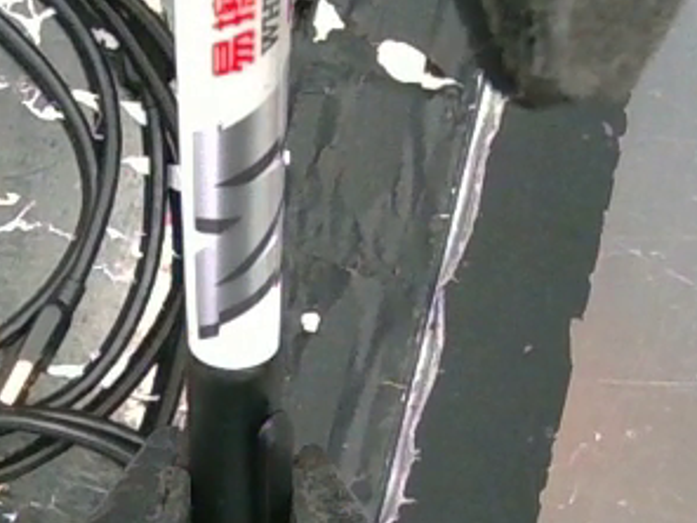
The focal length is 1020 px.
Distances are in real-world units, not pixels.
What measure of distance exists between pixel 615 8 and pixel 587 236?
30.8cm

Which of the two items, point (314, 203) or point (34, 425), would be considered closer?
point (34, 425)

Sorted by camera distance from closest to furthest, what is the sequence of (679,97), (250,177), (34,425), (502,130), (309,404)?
(250,177)
(34,425)
(309,404)
(502,130)
(679,97)

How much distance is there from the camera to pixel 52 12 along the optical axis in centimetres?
29.8

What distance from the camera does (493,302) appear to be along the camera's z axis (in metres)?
0.346

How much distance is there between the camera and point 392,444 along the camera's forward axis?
0.329 metres

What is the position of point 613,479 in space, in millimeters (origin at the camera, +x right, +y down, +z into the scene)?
(91, 76, 359)

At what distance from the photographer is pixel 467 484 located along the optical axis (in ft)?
1.108

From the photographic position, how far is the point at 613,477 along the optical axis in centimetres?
35.9

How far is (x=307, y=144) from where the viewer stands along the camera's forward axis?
32.6cm

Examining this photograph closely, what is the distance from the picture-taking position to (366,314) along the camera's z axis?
1.082 ft

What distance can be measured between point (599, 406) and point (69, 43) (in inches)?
8.37

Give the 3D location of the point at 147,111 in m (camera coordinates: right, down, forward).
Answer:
(-0.060, -0.044, 0.301)

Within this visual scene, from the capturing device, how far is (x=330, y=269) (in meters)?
0.327

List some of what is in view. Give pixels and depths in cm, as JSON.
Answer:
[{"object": "white board marker", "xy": [231, 109], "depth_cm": 9.1}]

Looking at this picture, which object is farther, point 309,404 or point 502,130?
point 502,130

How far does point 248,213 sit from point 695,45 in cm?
32.3

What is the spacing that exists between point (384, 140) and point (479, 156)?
0.111ft
